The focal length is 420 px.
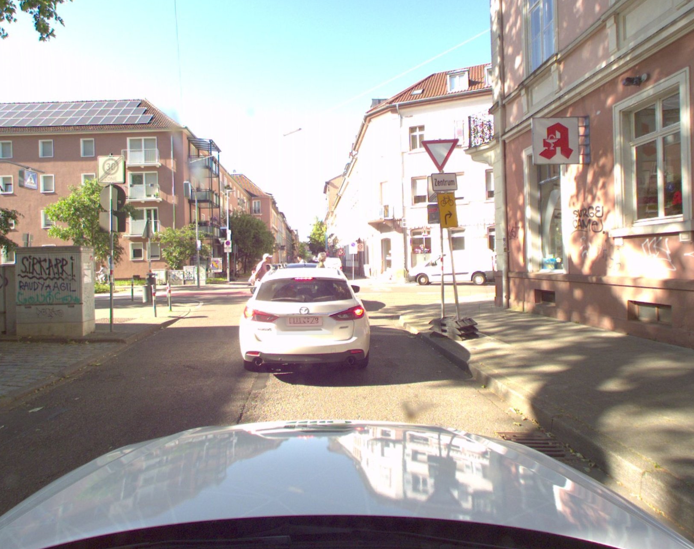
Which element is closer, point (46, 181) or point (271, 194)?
point (46, 181)

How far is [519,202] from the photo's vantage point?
10197mm

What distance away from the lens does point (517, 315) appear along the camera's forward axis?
942cm

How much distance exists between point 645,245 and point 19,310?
1138 centimetres

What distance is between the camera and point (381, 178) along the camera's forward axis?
3042 cm

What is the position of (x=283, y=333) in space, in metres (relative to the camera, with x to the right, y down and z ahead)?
(-0.83, 0.73, 5.22)

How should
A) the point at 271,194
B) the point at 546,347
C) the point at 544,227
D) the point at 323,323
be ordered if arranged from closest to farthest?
the point at 323,323
the point at 546,347
the point at 544,227
the point at 271,194

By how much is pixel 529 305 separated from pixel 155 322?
8.95 metres

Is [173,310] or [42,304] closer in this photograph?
[42,304]

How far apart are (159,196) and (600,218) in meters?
31.3

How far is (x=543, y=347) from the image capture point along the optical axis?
6396mm

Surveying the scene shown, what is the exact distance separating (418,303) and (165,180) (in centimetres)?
2564

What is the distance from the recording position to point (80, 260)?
819cm

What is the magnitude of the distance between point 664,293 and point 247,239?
38.8m

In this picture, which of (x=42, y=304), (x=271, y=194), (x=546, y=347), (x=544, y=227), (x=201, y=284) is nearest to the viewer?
(x=546, y=347)

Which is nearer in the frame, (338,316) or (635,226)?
(338,316)

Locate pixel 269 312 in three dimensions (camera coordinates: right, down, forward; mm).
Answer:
(-1008, 471, 5220)

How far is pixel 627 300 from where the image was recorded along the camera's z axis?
22.8 ft

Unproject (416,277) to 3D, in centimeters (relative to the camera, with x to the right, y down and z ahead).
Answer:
(380, 13, 2418)

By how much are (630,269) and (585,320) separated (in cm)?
133

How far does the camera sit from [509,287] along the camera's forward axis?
1076 cm

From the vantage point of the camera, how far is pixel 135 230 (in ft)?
105

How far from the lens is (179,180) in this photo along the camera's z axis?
3190 cm
